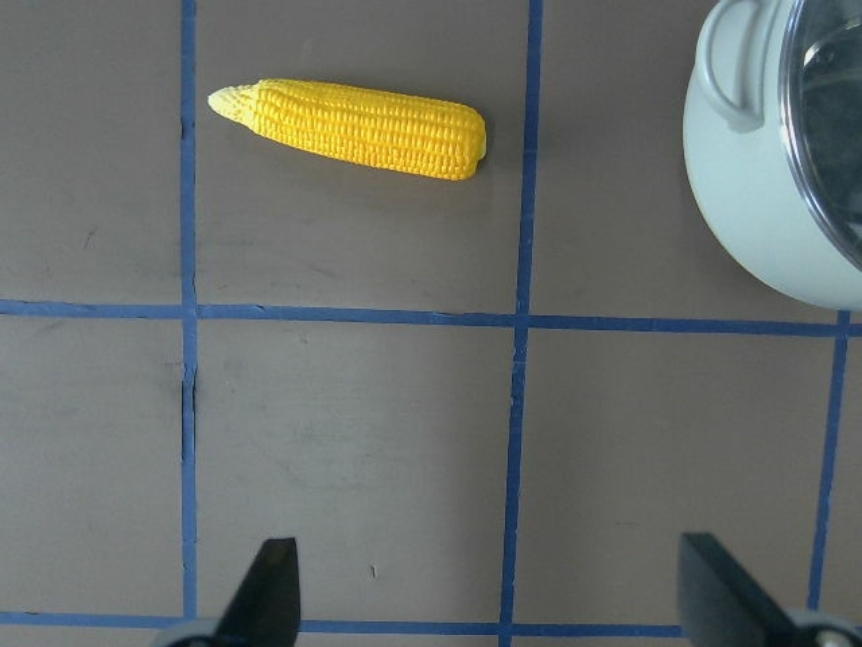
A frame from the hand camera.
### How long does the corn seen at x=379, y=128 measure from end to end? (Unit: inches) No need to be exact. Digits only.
7

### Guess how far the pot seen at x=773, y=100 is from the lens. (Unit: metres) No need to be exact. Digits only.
0.32

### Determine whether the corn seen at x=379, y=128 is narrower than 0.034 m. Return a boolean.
False

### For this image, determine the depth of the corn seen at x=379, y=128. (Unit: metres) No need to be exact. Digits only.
0.39

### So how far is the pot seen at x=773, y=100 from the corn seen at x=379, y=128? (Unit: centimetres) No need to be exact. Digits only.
22

